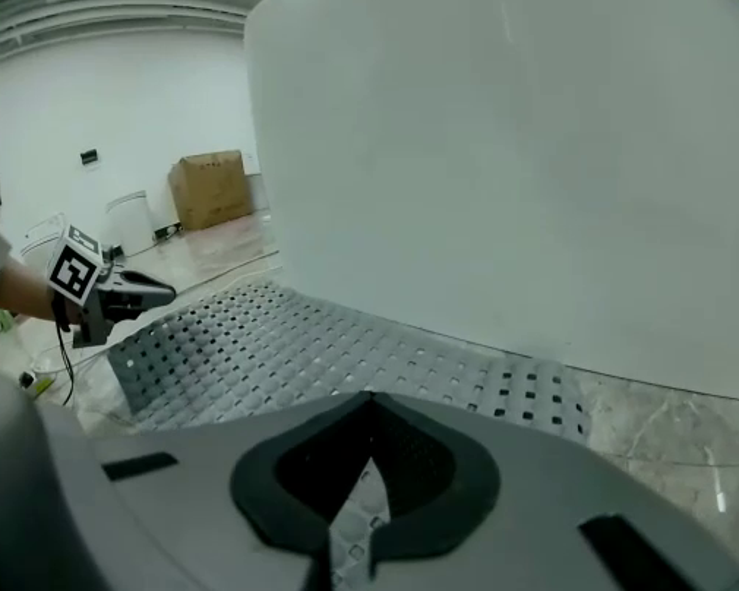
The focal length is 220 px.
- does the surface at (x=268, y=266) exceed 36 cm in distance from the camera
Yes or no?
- yes
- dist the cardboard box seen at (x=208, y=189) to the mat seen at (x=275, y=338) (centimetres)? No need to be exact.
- roughly 204 cm
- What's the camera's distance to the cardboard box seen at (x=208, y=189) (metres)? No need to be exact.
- roughly 1.58 m
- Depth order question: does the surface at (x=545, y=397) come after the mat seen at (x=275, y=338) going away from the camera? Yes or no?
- no
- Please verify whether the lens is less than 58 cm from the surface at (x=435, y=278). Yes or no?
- yes
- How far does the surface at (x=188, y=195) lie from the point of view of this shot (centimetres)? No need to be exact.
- roughly 150 cm
